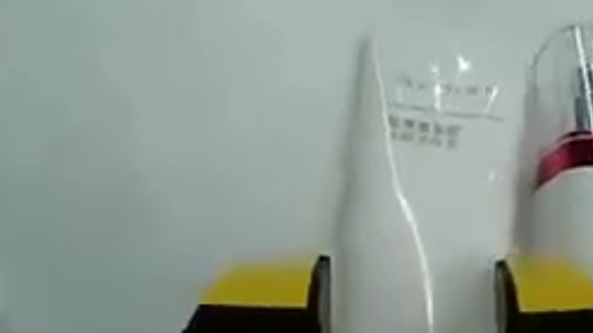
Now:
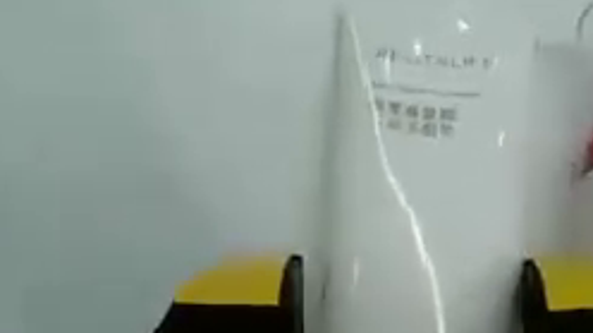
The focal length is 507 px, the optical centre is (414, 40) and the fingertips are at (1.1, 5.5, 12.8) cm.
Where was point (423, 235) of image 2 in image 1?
[414, 235]
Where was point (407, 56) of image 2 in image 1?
[419, 80]
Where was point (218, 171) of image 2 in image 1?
[241, 174]
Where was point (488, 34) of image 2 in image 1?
[480, 67]
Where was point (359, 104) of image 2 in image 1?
[377, 119]
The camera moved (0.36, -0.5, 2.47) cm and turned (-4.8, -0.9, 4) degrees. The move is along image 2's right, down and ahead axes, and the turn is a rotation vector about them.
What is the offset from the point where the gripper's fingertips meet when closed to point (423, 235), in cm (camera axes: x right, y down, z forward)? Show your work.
Match in image 1: (414, 235)
Lens distortion: small
Without the rotation = (414, 235) rotated by (4.8, 0.9, -4) degrees = (434, 187)
Disparity in y = 187 - 235 = -48 px
Pixels from centre = 187 - 40 = 147 px
Depth = (focal length * move down - pixels from centre * move ahead) / disparity = (507 * (-0.5) - 147 * 2.47) / (-48) = (-253.5 - 363.09) / (-48) = -616.59 / (-48) = 12.8 cm
Right of the camera ≈ 0.2 cm
Down from the camera ≈ 5.3 cm
From the fingertips = (right, down, depth) - fingertips = (0.2, 5.3, 12.8) - (1.1, 5.5, 12.8) = (-0.9, -0.2, 0.0) cm
Between the fingers? yes
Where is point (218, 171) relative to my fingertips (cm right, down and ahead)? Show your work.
Match in image 1: (241, 174)
Lens distortion: noticeable, but triangulation still works here
Without the rotation = (241, 174) rotated by (4.8, 0.9, -4) degrees = (261, 140)
Disparity in x = 261 - 218 = 43 px
Pixels from centre = 261 - 414 = -153 px
Depth = (focal length * move right - pixels from centre * move ahead) / disparity = (507 * 0.36 - (-153) * 2.47) / 43 = (182.52 - (-377.91)) / 43 = 560.43 / 43 = 13.0 cm
Right of the camera ≈ -5.4 cm
Down from the camera ≈ 3.6 cm
From the fingertips = (right, down, depth) - fingertips = (-5.4, 3.6, 13.0) - (1.1, 5.5, 12.8) = (-6.5, -1.9, 0.2) cm
Between the fingers? no
